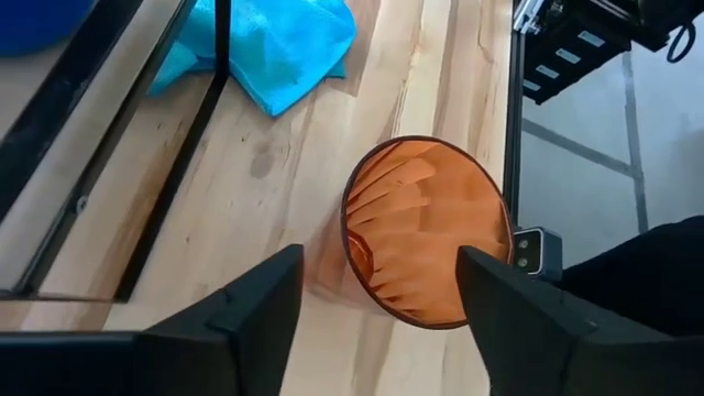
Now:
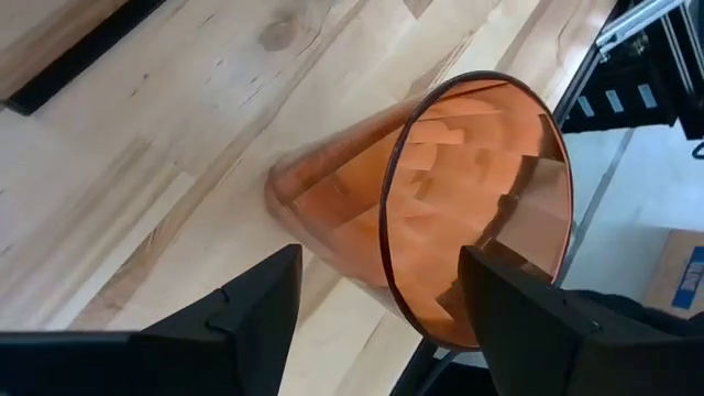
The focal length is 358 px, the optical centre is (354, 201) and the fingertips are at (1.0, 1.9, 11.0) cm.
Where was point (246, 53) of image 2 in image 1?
[246, 187]
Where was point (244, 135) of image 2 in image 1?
[271, 244]
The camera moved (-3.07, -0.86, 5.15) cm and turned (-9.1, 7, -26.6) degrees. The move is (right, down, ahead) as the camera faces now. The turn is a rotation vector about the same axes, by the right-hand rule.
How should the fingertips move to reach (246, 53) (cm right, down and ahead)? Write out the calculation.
Match in image 1: (246, 187)
Lens distortion: small
Corrected for the turn = (246, 187) rotated by (9.1, -7, 26.6) degrees = (227, 68)
Disparity in x = 227 − 246 = -19 px
Pixels from centre = 227 − 354 = -127 px
Depth = (focal length × move right − pixels from centre × move ahead) ÷ disparity = (358 × (-3.07) − (-127) × 5.15) ÷ (-19) = (-1099.06 − (-654.05)) ÷ (-19) = -445.01 ÷ (-19) = 23.4 cm
Right of the camera = (x − centre x) × depth ÷ focal length = (246 − 354) × 23.4 ÷ 358 = -7.1 cm
Down from the camera = (y − centre y) × depth ÷ focal length = (53 − 201) × 23.4 ÷ 358 = -9.7 cm
Offset = (right, down, depth) − fingertips = (-7.1, -9.7, 23.4) − (1.0, 1.9, 11.0) = (-8.1, -11.6, 12.4) cm
If I closed now, would that point be between the fingertips? no
